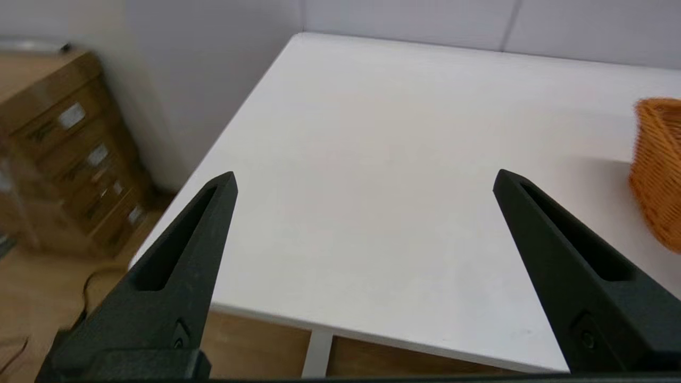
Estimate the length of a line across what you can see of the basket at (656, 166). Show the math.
Physical span ≈ 14.8 cm
Opposite edges: (655, 98), (655, 235)
Span in pixels = 235 - 98 = 137 px
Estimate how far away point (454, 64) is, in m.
0.59
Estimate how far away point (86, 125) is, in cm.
78.4
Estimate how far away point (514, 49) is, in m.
0.63
